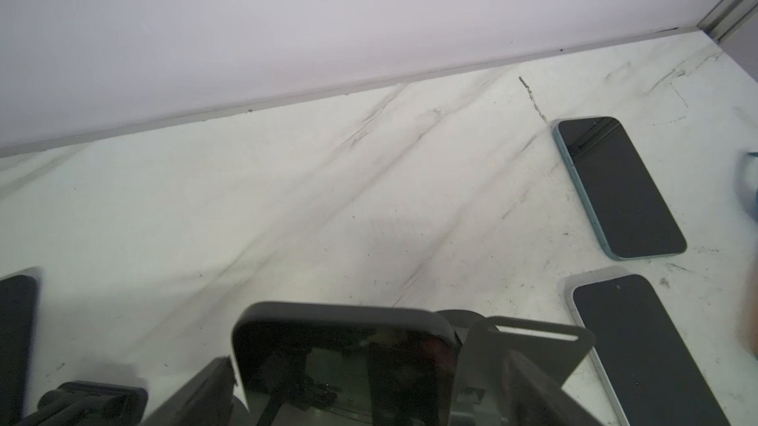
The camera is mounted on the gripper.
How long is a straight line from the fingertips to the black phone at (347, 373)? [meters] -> roughly 0.008 meters
